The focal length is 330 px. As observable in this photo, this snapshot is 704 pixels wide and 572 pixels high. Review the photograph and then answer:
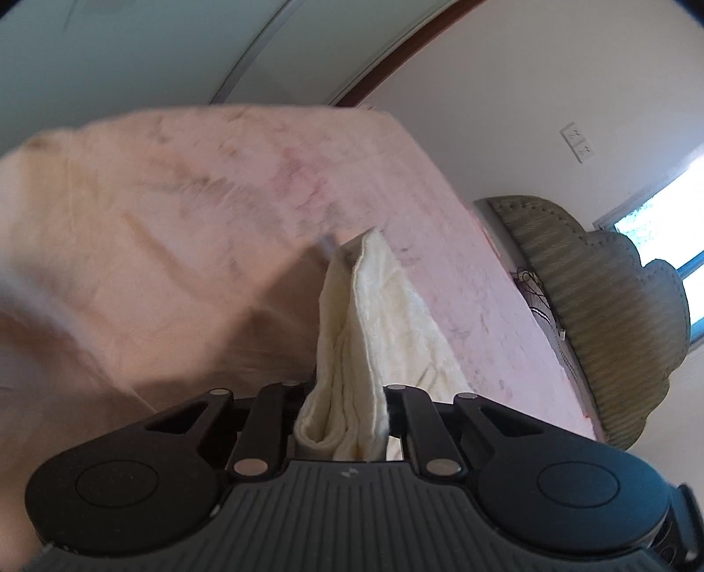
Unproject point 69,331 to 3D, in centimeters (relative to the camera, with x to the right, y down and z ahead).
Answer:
(-10.7, 1.4, 9.1)

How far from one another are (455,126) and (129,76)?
1289 millimetres

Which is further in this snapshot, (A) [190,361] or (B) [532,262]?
(B) [532,262]

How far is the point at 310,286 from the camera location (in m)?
0.21

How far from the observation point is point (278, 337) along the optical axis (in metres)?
0.17

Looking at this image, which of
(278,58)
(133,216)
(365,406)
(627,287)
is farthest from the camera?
(627,287)

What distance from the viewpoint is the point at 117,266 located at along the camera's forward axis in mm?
117

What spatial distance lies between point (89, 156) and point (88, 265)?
6.9cm

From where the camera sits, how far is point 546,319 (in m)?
1.15

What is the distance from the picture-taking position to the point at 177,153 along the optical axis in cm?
16.9

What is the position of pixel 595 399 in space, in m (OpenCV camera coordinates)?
(1.521, 0.645, 1.555)

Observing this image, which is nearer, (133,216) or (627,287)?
(133,216)

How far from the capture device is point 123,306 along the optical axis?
0.11 meters

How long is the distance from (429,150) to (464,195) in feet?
0.86

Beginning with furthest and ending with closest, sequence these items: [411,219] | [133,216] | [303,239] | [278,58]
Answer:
1. [278,58]
2. [411,219]
3. [303,239]
4. [133,216]

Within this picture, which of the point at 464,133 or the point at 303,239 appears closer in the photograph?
the point at 303,239

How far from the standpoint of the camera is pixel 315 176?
0.896 ft

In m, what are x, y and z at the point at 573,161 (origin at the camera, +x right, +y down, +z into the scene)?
(0.996, -0.599, 1.132)

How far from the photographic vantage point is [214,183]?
0.18m

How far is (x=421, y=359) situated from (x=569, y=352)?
1681 mm

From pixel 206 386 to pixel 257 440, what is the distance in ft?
0.24

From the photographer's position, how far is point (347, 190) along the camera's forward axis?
30.5 cm

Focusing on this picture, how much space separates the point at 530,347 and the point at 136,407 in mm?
681
